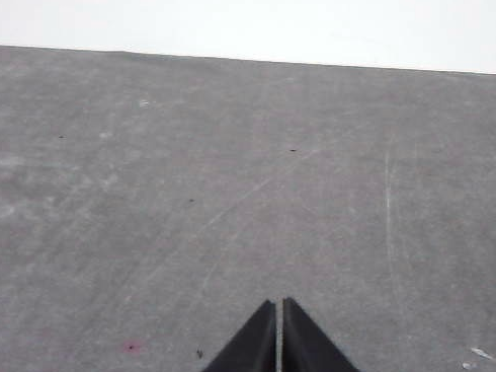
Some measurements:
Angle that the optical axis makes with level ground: 32°
